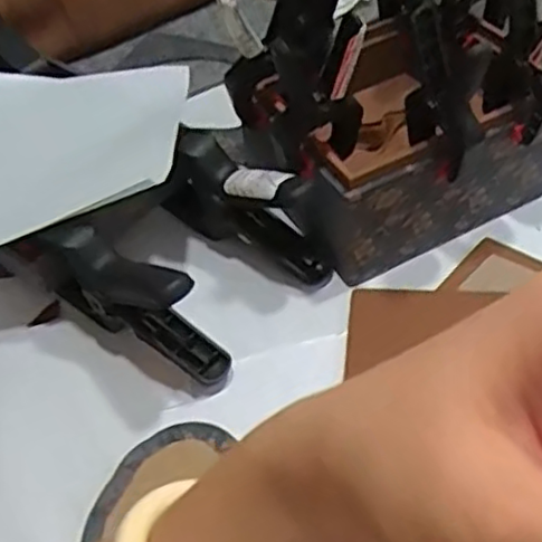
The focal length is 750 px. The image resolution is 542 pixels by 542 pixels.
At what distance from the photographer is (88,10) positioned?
37.01 inches

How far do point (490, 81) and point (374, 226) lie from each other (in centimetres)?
14.1

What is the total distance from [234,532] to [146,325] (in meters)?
0.308

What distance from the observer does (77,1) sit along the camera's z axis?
91.0 centimetres

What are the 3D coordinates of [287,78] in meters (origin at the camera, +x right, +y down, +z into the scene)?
(0.013, -0.151, 0.595)

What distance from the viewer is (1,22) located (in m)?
0.852

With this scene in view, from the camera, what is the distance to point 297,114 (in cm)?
63.2

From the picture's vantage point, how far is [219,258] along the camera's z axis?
607 millimetres

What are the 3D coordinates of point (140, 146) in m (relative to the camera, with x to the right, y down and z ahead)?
(-0.126, -0.119, 0.730)

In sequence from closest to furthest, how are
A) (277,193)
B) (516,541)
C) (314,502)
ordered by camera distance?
1. (516,541)
2. (314,502)
3. (277,193)

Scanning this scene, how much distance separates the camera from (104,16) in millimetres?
969

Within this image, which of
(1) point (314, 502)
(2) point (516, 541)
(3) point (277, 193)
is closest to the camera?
(2) point (516, 541)

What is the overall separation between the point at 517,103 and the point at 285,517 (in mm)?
405

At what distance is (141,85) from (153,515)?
0.460 m

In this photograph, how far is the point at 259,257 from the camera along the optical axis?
23.88 inches

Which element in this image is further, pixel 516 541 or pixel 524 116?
pixel 524 116

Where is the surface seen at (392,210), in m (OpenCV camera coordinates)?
(0.090, -0.044, 0.555)

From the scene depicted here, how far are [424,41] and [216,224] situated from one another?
24.5 centimetres

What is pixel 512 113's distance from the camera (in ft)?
1.758

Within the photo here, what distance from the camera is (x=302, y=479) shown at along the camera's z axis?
20.4 cm

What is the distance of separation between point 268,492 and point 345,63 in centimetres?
34.3

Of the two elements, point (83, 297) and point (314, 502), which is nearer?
point (314, 502)
